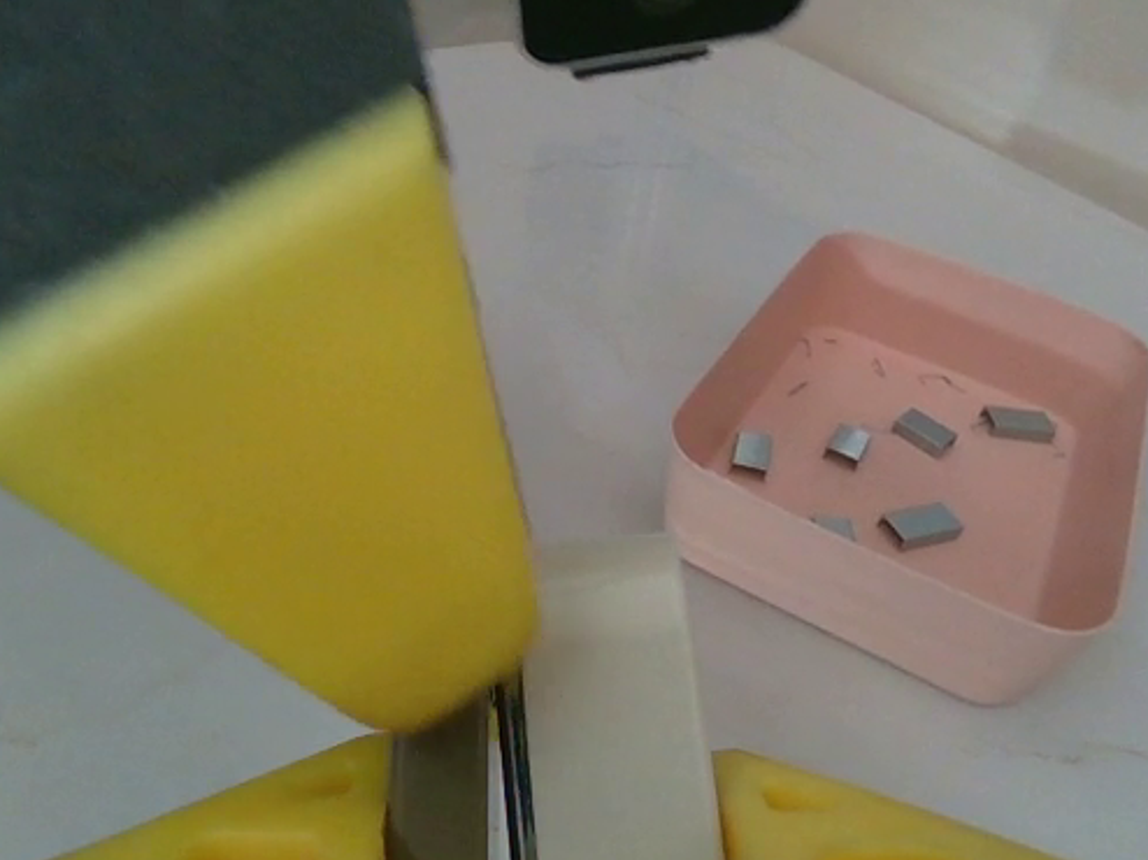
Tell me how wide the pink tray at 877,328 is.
0.134 metres.
